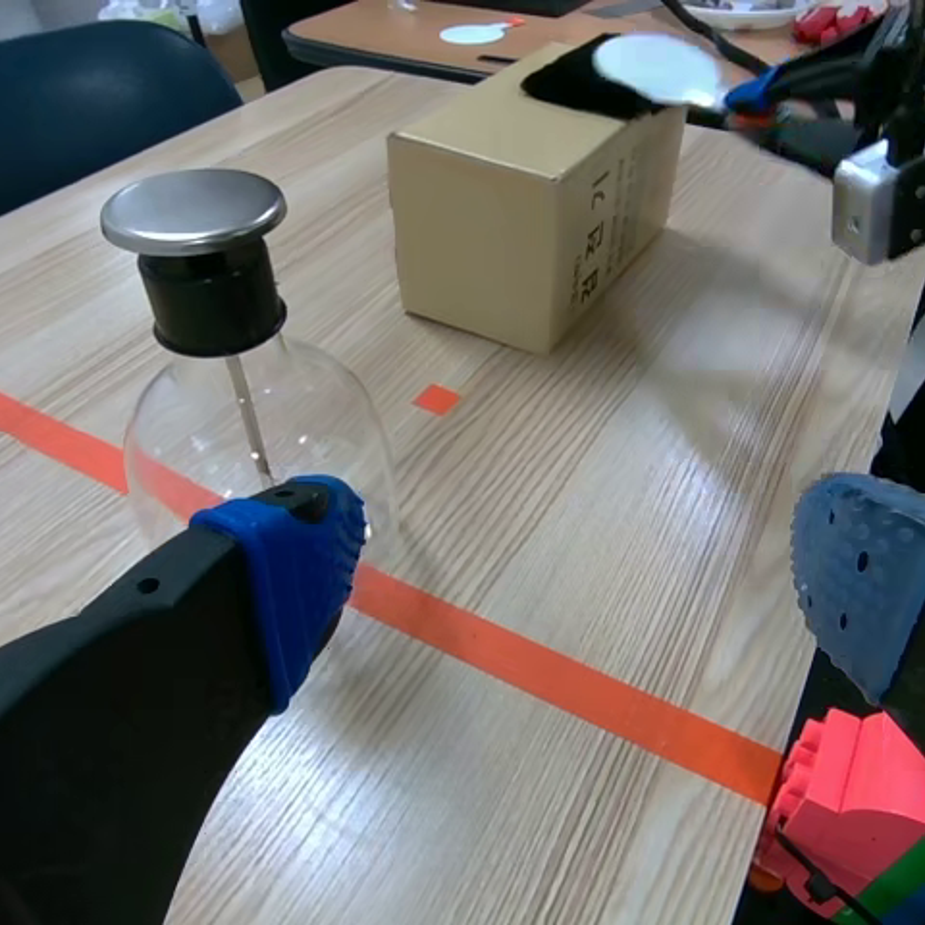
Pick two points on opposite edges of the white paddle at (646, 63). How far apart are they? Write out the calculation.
Actual size ≈ 7.4 cm
Edges: (599, 48), (725, 90)
Size in pixels = √((725 − 599)² + (90 − 48)²) = 133 px
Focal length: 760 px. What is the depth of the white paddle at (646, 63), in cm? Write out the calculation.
Depth = focal length × actual size ÷ size in pixels = 760 × 7.4 ÷ 133 = 42.3 cm
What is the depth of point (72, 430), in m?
0.374
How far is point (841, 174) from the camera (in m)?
0.310
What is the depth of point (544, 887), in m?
0.228
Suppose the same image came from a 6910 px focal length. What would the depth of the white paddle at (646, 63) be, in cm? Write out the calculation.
Depth = focal length × actual size ÷ size in pixels = 6910 × 7.4 ÷ 133 = 384.5 cm
